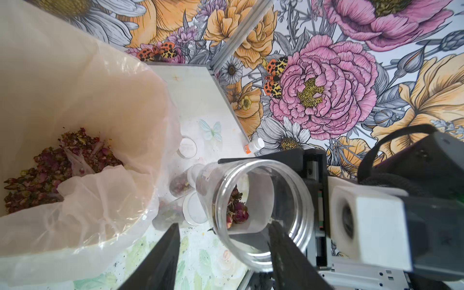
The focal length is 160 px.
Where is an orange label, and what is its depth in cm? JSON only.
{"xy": [248, 149], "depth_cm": 70.7}
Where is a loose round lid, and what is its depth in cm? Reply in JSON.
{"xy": [186, 148], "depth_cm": 51.9}
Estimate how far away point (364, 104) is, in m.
0.54
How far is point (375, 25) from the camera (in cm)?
47.8
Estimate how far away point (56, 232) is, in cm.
11.6
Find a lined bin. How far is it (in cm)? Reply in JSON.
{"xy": [105, 112], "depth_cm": 27.9}
